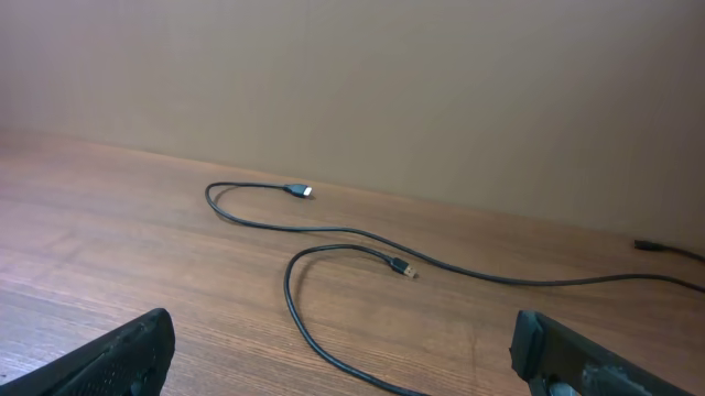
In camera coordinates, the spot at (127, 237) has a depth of 17.4 inches.
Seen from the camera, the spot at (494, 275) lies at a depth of 17.6 inches.
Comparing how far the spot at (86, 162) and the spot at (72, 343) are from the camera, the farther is the spot at (86, 162).
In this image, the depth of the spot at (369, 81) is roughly 22.6 inches.
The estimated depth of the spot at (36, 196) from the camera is 20.0 inches.
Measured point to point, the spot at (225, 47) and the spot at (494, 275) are 21.5 inches apart.
